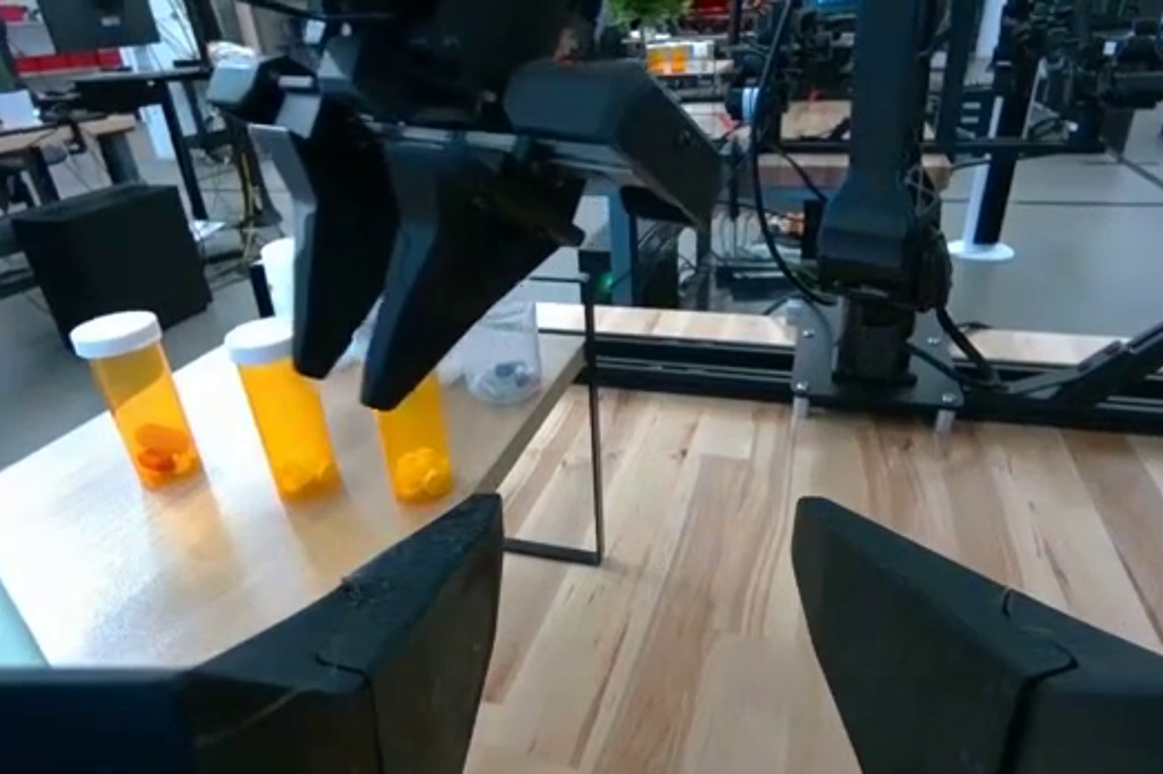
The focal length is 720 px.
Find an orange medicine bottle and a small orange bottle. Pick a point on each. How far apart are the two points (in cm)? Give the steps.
Orange medicine bottle: pixel (287, 410), depth ≈ 24.0 cm
Small orange bottle: pixel (118, 336), depth ≈ 24.3 cm
Difference in the image plane ≈ 6.4 cm
Depth difference = 24.3 - 24.0 = 0.3 cm
Distance = sqrt(difference in the image plane^2 + depth difference^2) = sqrt(6.4^2 + 0.3^2) = 6.4 cm
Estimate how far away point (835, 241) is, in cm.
51.5
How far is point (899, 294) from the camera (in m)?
0.527
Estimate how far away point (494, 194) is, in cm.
20.2
